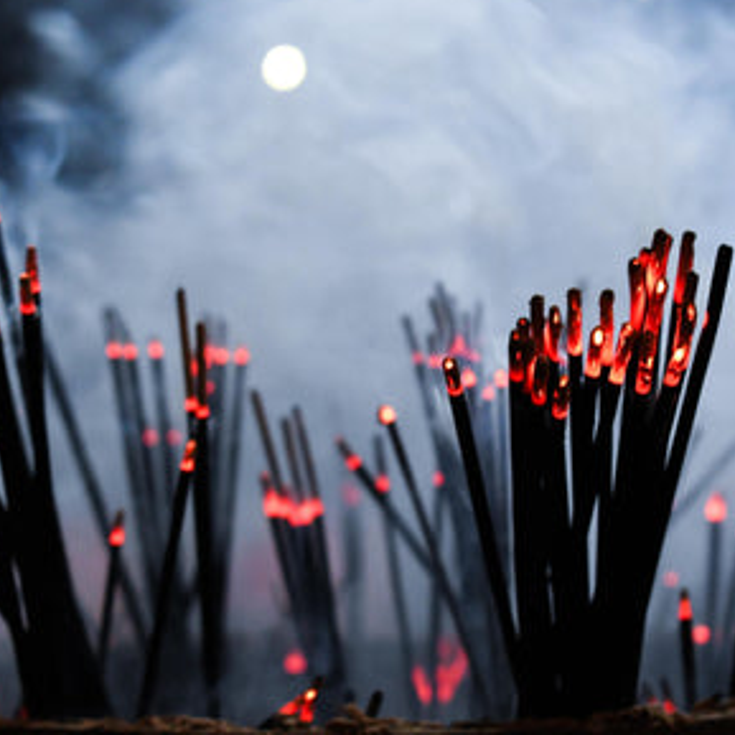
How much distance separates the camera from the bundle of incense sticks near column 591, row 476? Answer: 64.6 centimeters
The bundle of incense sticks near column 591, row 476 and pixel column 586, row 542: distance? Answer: 2.8 centimeters
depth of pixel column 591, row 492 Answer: 64.5 centimeters
